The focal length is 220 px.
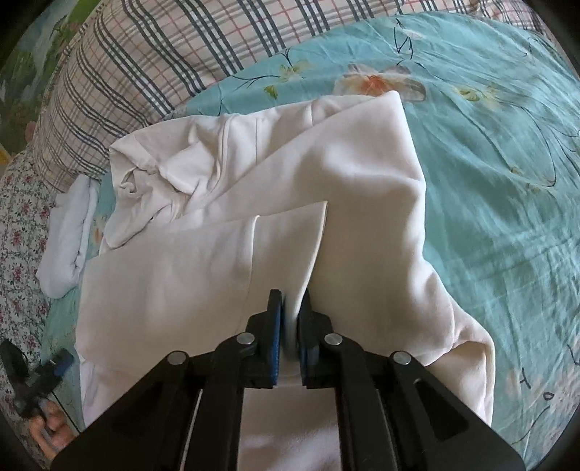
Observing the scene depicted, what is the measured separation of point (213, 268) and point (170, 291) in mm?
56

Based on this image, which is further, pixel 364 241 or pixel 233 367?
pixel 364 241

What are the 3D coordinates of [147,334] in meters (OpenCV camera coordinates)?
(-0.141, 0.097, 0.178)

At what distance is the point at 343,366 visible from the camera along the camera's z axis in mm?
63

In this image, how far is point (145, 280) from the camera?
0.20 meters

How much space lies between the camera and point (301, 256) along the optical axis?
0.437 feet

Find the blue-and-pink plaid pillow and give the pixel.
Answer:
(174, 54)

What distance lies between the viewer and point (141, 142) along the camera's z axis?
0.32m

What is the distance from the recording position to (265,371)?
66 millimetres

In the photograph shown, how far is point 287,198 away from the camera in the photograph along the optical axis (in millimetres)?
173

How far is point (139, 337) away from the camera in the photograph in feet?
0.59

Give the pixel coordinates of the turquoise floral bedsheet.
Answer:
(489, 145)

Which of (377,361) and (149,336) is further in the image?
(149,336)

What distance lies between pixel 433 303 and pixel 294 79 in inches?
11.31

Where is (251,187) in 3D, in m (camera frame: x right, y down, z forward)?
(-0.033, -0.046, 0.199)

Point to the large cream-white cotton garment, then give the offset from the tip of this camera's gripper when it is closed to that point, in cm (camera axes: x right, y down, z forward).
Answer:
[326, 188], offset (2.6, -7.1, 1.9)

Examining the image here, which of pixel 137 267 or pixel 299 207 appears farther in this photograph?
pixel 137 267

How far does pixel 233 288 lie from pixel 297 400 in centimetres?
9.3

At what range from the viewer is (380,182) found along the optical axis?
122 mm

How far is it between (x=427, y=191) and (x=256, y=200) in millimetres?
137
